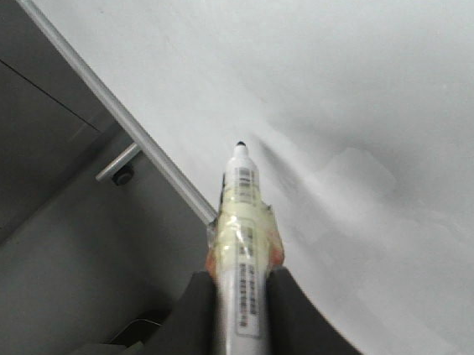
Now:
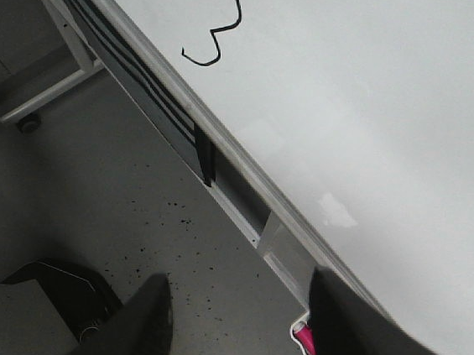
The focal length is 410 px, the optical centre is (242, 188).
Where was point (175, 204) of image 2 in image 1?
hidden
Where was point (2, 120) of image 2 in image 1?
[97, 177]
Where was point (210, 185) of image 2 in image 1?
hidden
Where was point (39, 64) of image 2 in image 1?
hidden
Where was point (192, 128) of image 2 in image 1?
hidden
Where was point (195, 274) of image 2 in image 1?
hidden
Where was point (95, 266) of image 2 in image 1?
hidden
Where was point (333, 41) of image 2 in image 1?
[448, 261]
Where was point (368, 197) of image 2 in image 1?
out of view
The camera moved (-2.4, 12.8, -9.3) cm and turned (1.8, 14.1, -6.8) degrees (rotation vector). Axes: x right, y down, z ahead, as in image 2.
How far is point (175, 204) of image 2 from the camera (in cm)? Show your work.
Same point in image 1: hidden, so can't triangulate
Estimated depth ≈ 117.7 cm
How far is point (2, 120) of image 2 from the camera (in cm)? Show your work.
Same point in image 1: (97, 177)
Lens distortion: small
With the camera's turn undone = (97, 177) rotated by (-1.8, -14.1, 6.8) degrees = (-28, 163)
Shift in y = 163 - 120 = 43 px
Pixels from centre = 163 - 188 = -25 px
Depth = (focal length × move down - pixels from centre × move ahead) / shift = (410 × 12.8 - (-25) × (-9.3)) / 43 = (5248 - 232.5) / 43 = 5015.5 / 43 = 116.6 cm
